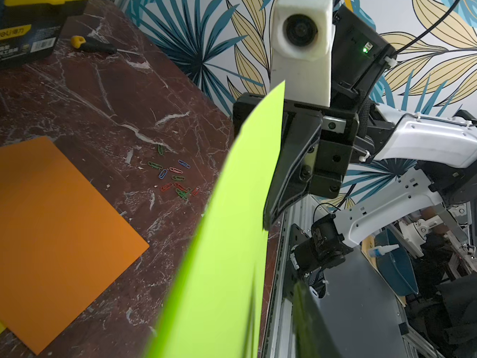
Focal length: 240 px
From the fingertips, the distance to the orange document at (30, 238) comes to 13.0 inches.
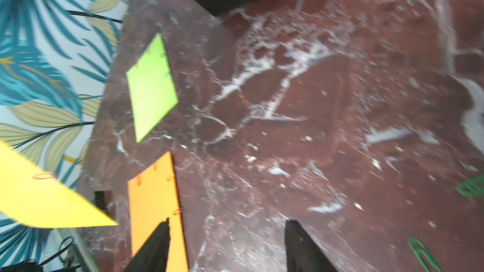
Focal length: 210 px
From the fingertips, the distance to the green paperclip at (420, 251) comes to 6.9 inches.
